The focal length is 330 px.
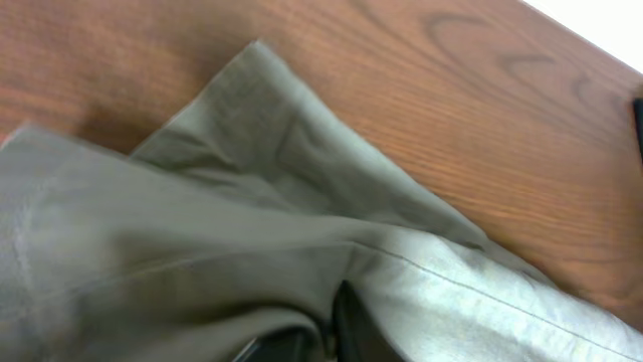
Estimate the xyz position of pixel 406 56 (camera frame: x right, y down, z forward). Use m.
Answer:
(0.072, -0.109, 0.283)

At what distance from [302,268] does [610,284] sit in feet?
1.20

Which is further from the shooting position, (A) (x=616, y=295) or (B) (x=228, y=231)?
(A) (x=616, y=295)

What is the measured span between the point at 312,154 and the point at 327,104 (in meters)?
0.04

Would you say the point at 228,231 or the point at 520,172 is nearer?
the point at 228,231

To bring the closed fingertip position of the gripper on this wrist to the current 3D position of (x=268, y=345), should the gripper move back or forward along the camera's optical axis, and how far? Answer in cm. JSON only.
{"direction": "back", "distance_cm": 3.7}

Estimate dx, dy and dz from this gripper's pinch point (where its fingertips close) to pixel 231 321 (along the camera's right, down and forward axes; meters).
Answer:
(-0.050, 0.043, 0.084)

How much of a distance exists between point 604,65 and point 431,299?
46.0 centimetres

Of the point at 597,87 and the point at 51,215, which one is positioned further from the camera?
the point at 597,87

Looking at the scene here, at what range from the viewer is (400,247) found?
21.9 cm

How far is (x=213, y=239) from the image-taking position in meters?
0.18

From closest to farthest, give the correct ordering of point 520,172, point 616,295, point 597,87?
point 520,172 → point 616,295 → point 597,87

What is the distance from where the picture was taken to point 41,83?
16.6 cm

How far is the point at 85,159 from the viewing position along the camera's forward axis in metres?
0.17

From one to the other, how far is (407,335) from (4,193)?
0.23 meters

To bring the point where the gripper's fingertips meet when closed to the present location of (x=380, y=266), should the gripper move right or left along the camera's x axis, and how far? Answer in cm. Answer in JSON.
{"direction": "right", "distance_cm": 3.8}

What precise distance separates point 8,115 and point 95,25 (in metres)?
0.07

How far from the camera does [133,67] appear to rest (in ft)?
0.61

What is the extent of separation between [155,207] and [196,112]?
2.40 inches

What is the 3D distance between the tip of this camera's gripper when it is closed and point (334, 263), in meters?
0.11

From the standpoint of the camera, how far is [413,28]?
0.29m

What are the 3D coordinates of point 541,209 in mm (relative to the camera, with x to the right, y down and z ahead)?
(218, 28, 325)

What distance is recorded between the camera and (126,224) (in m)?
0.17

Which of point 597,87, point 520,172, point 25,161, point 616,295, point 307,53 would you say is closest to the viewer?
point 25,161

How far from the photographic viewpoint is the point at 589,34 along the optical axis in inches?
16.87

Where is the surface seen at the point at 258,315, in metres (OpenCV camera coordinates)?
(-0.037, 0.076, 0.185)

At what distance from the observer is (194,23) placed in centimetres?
20.7
